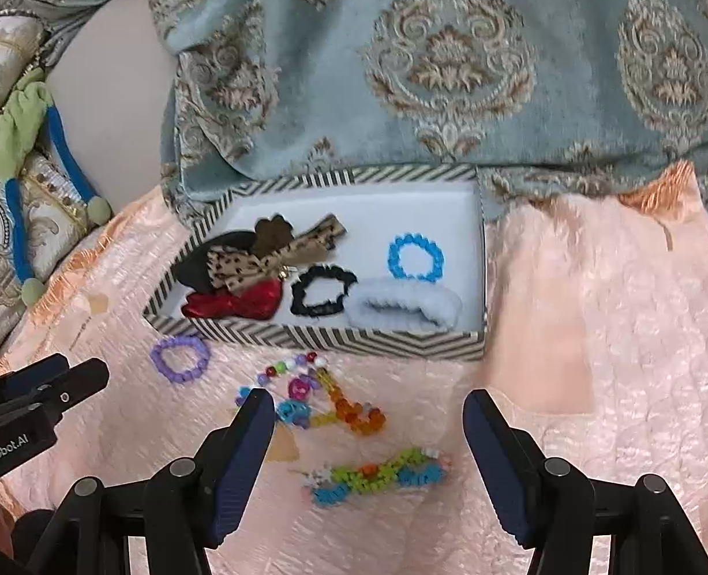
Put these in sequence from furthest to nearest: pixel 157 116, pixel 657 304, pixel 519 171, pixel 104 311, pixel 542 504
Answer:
1. pixel 157 116
2. pixel 104 311
3. pixel 519 171
4. pixel 657 304
5. pixel 542 504

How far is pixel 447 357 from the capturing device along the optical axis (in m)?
0.251

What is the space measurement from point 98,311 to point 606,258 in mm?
619

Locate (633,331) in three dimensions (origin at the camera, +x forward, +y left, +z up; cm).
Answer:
(22.4, -22.8, -3.3)

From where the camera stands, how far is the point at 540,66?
12.03 inches

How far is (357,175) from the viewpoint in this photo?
411 millimetres

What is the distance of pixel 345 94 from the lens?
407 millimetres

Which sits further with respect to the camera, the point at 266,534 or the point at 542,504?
the point at 266,534

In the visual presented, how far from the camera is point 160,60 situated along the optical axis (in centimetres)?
46.6

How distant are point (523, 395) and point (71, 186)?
1005 mm

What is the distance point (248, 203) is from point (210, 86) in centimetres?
19.2

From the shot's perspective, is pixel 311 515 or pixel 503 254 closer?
pixel 311 515

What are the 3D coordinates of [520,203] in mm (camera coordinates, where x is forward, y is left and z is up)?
(340, -175, 90)

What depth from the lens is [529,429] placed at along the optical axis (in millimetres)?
197

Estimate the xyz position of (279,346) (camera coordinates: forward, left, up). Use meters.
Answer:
(0.298, 0.064, -0.051)

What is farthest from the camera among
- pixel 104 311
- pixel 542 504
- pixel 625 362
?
pixel 104 311

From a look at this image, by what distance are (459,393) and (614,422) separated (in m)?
0.116

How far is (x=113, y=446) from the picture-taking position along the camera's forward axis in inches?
9.67

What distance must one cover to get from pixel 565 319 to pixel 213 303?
314 millimetres

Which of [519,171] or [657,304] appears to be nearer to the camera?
[657,304]

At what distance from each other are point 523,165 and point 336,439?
0.366m

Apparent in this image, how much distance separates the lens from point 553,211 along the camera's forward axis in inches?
13.18

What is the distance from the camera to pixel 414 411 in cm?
23.1
